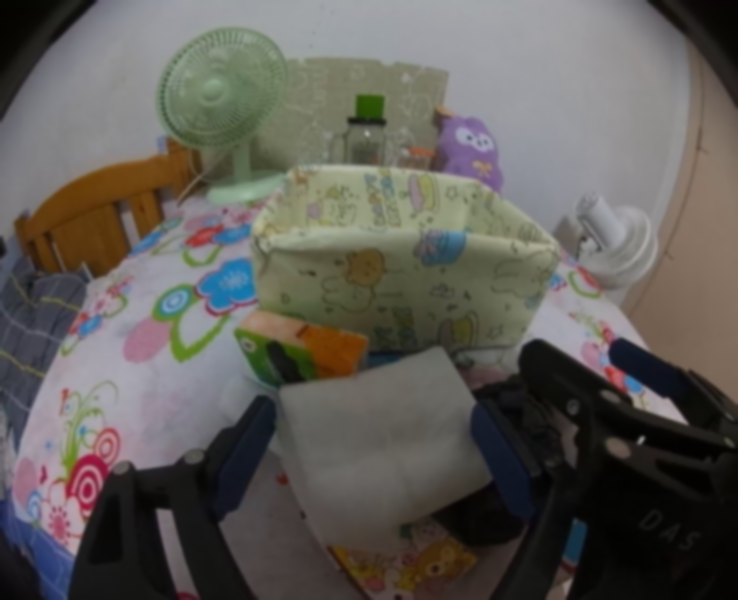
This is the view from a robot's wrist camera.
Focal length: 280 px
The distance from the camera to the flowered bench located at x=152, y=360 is 7.1 inches.
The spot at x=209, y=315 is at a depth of 8.8 inches.
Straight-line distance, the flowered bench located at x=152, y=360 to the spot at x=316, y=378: 6.1 inches.
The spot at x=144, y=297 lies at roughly 9.2 inches from the camera.
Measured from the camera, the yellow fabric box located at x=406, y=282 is 6.2 inches away.
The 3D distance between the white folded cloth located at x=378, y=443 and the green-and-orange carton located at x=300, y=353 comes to 2.3 inches.
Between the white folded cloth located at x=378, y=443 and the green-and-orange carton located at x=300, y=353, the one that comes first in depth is the white folded cloth.
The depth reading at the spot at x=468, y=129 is 18.8 inches.
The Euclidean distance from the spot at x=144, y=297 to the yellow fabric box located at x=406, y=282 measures 10.9 inches.
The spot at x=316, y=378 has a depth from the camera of 5.7 inches.
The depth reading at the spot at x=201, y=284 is 10.0 inches.
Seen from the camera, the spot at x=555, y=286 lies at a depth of 11.9 inches.
